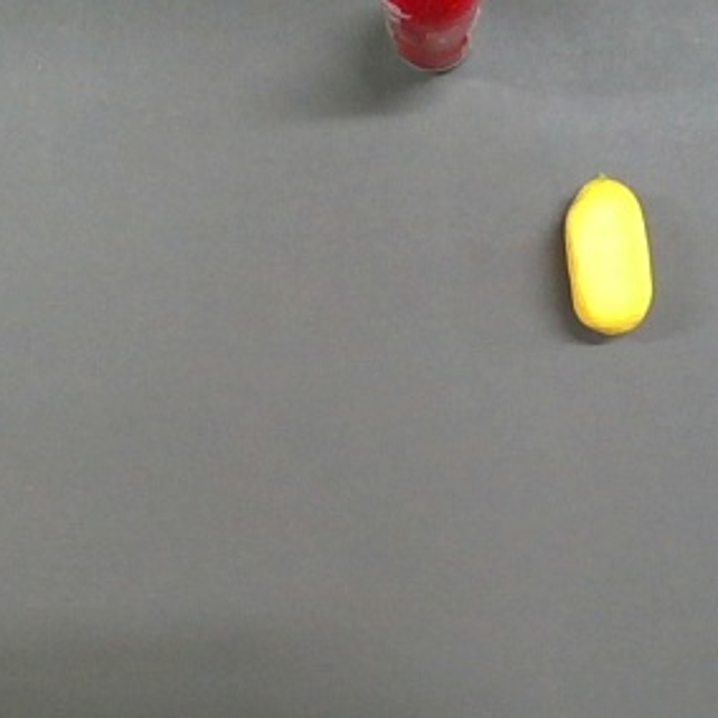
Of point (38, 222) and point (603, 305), point (603, 305) is higher.
